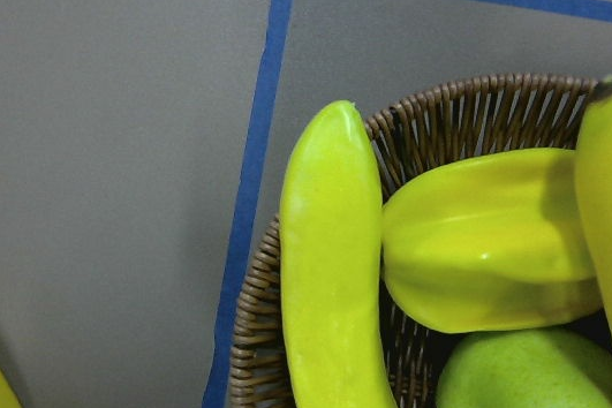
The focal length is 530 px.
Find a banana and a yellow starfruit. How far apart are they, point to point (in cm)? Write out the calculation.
Banana: at (327, 303), depth ~ 18.0 cm
Yellow starfruit: at (483, 242), depth ~ 17.9 cm
Offset in the image plane ~ 5.6 cm
Depth offset = 18.0 - 17.9 = 0.1 cm
Total distance = sqrt(offset in the image plane**2 + depth offset**2) = sqrt(5.6**2 + 0.1**2) = 5.6 cm
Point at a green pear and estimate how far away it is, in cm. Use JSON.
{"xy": [535, 401], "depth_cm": 16.4}
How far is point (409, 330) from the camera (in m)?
0.23
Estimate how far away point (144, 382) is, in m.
0.25
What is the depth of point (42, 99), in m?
0.25
